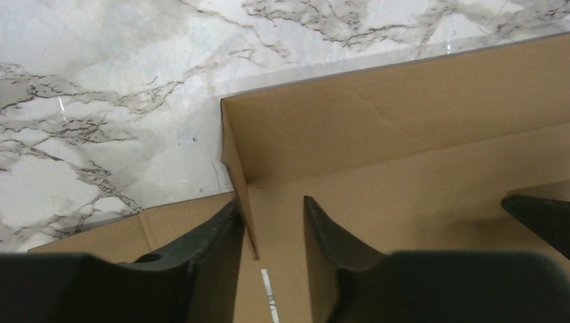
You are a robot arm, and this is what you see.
Query: Would you say the point at (222,98) lies more than 10 inches from where the camera is?
(a) No
(b) Yes
Result: a
Query: Quick sanity check: the point at (291,208) more than 6 inches out from the camera?
(a) No
(b) Yes
Result: b
Query: Need depth of the point at (459,23) from the camera.
(a) 4.3 inches
(b) 6.5 inches
Result: b
Query: 5 inches — is the point at (130,223) closer than that to the camera?
(a) Yes
(b) No
Result: b
Query: The point at (222,98) is how far from the point at (386,71)?
(a) 2.5 inches
(b) 3.7 inches
Result: b
Query: i need the depth for the point at (386,71)
(a) 14.2 inches
(b) 6.6 inches
(c) 30.8 inches
Result: b
